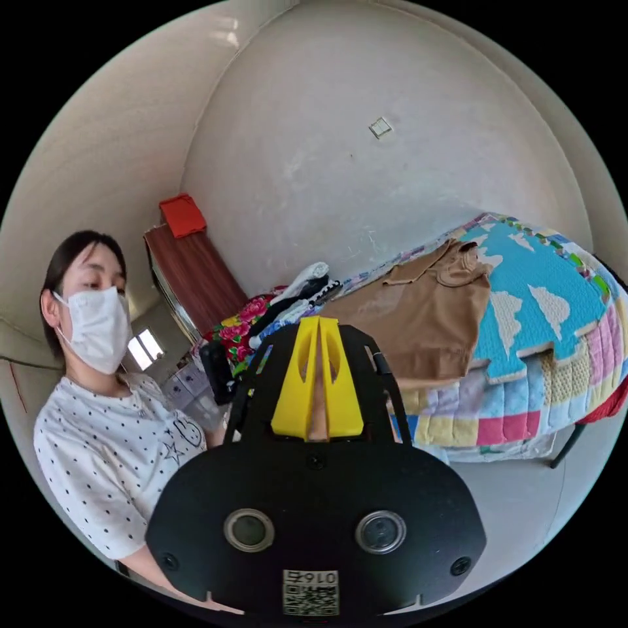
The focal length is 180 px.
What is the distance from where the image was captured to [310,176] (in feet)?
4.092

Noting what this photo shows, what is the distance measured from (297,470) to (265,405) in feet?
0.095

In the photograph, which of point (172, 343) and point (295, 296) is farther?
point (172, 343)

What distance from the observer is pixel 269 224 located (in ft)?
5.661

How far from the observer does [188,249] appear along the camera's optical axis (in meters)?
2.081

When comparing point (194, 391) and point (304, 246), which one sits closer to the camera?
point (304, 246)

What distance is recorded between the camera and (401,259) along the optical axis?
1.129 metres

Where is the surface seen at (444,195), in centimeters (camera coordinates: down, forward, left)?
(-80.8, 87.2, -84.2)

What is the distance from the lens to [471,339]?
22.4 cm

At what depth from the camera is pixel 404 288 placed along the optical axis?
61.5 cm

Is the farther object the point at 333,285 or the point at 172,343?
the point at 172,343

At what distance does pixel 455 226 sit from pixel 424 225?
0.730 ft

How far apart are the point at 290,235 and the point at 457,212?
1436mm

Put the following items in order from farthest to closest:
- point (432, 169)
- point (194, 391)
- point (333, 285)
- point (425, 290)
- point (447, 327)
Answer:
point (194, 391) → point (333, 285) → point (432, 169) → point (425, 290) → point (447, 327)

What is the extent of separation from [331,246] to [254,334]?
3.236 feet

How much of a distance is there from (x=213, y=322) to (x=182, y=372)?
10.072 feet

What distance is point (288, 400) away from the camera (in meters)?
0.068

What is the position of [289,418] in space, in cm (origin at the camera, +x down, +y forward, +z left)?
(3.7, 6.2, 1.0)

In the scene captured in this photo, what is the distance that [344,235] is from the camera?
1.422 metres

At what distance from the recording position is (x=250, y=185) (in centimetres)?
154.8

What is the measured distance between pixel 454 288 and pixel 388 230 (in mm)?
1031

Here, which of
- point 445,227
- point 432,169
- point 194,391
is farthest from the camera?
point 194,391

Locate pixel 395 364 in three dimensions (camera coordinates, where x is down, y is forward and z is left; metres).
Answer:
(0.087, 0.328, -0.152)
